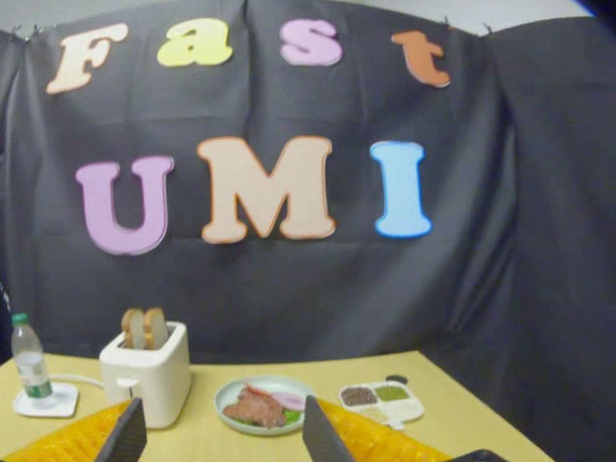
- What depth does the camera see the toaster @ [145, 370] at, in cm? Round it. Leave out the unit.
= 42
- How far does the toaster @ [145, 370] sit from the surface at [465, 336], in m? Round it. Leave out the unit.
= 0.86
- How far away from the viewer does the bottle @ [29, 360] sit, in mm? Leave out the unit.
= 393
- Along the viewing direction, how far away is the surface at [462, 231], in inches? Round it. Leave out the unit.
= 35
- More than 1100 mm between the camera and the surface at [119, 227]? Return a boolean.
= False
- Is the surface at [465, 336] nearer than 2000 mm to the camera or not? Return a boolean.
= True
